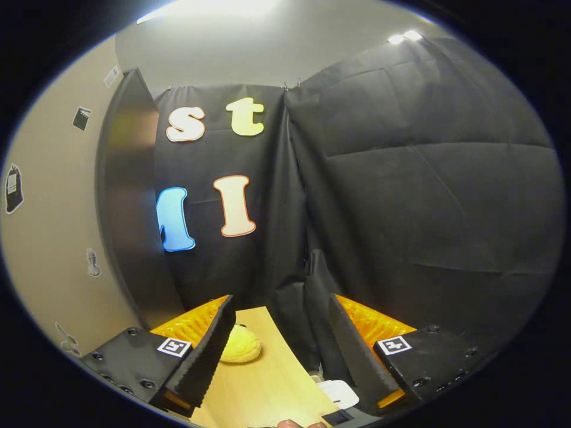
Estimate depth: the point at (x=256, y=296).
The point at (x=256, y=296) sits about 923mm away.
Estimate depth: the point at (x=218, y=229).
The point at (x=218, y=229) sits about 821mm away.
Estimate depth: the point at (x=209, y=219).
The point at (x=209, y=219) sits about 798mm away.
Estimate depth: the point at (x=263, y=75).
The point at (x=263, y=75) sits about 904mm away.
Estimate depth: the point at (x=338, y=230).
The point at (x=338, y=230) sits about 695mm away.
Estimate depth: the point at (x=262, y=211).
The point at (x=262, y=211) sits about 930mm away.
